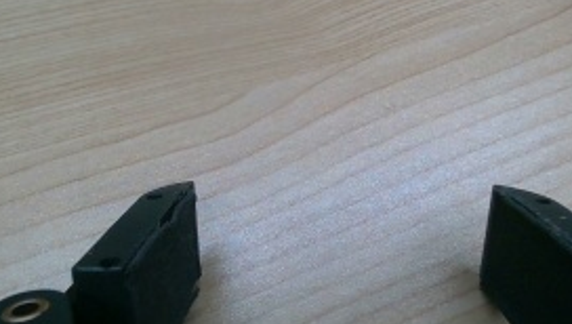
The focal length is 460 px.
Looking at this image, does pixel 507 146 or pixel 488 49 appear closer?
pixel 507 146

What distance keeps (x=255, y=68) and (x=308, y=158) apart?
3.7cm

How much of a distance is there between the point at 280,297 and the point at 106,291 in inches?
1.90

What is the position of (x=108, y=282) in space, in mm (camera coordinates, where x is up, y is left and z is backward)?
(-17, 25, -64)

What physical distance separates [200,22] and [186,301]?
3.95 inches

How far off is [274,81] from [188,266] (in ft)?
0.23

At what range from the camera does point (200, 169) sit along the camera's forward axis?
12.3 cm

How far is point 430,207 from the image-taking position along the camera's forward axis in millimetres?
116

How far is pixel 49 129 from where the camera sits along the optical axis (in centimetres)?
13.1

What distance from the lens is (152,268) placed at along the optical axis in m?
0.07

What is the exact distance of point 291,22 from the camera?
15.4 cm

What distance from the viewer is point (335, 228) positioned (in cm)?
11.3

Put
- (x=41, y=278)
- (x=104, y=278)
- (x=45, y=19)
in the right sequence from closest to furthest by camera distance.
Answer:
(x=104, y=278), (x=41, y=278), (x=45, y=19)

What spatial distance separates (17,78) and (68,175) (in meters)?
0.04

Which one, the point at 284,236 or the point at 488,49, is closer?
the point at 284,236

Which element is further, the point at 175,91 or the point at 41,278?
the point at 175,91

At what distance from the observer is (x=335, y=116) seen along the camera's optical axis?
132 millimetres

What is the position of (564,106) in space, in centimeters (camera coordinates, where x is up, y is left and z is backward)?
(1.6, -8.2, -13.3)

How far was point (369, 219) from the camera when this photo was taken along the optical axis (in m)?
0.11

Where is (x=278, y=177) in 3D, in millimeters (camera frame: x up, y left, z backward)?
(-4, 2, -122)

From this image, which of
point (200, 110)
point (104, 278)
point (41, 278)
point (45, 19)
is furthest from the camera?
point (45, 19)

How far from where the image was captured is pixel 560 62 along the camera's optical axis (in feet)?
0.47

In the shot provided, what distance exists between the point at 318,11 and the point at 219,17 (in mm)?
33
